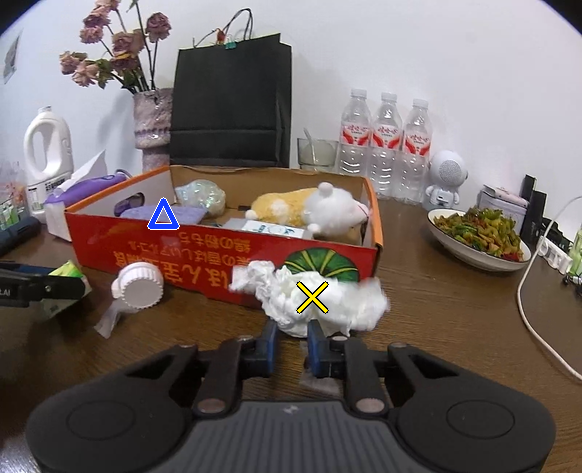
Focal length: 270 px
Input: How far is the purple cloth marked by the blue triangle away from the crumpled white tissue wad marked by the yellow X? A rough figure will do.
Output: 22 cm.
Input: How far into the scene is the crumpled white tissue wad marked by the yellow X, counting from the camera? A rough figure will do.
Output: 14 cm.
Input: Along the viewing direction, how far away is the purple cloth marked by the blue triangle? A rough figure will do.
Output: 28 cm.
